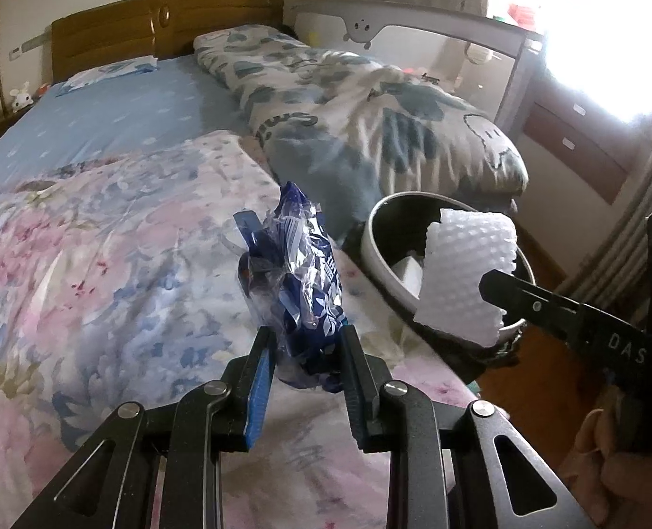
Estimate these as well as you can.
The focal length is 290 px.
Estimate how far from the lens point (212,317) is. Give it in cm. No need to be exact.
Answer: 20 cm
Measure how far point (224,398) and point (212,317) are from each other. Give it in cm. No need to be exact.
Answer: 14 cm
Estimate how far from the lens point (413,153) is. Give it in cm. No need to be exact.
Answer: 43 cm
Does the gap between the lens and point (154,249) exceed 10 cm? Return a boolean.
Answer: True
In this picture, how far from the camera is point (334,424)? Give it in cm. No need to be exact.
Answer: 16 cm
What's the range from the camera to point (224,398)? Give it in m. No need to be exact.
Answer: 0.07 m
